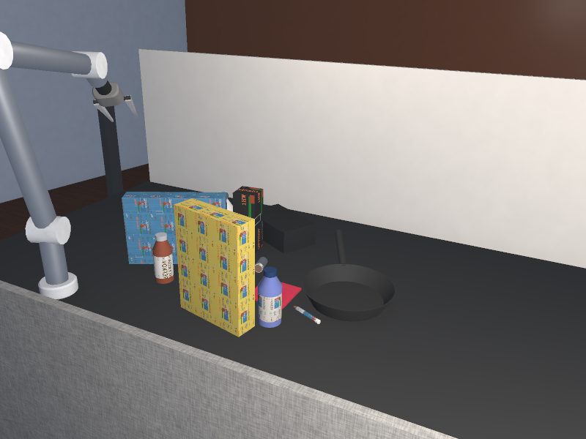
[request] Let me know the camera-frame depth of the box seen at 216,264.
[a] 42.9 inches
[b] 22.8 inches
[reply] [a]
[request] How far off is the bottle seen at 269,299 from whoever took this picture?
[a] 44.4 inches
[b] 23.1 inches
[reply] [a]
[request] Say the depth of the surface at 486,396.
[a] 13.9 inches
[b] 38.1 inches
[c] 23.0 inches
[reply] [b]
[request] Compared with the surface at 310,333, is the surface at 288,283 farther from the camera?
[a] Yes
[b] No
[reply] [a]
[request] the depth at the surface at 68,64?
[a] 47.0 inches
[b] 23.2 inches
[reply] [a]
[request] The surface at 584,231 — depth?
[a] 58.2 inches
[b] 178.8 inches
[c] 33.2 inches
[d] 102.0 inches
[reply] [a]
